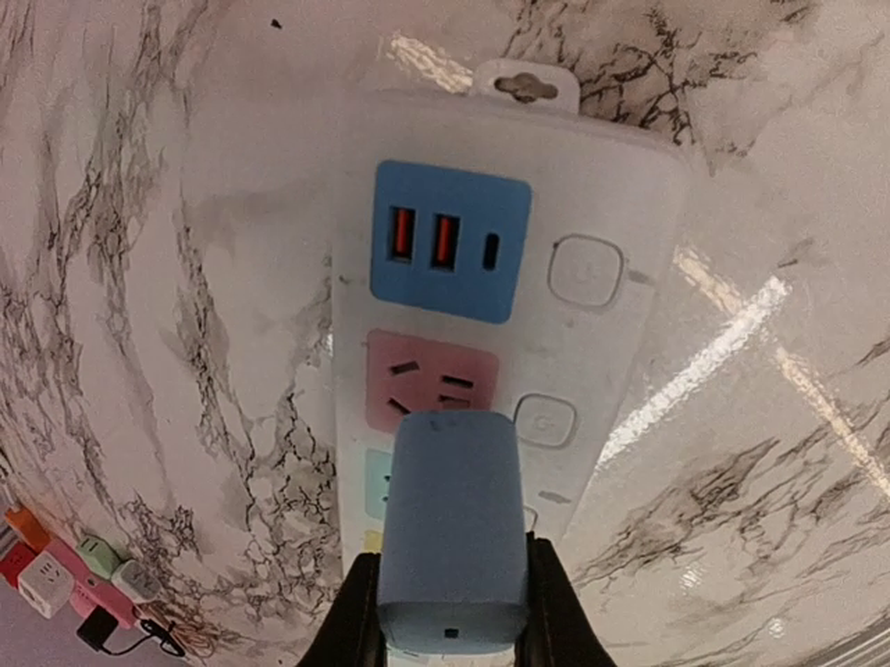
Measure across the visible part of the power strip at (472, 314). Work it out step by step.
Actual size ≈ 7.5 cm
Endpoints: (334, 314), (647, 314)
Size in pixels = 647 − 334 = 313 px
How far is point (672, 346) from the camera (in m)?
0.132
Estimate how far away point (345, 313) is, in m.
0.120
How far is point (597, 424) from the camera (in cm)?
11.6
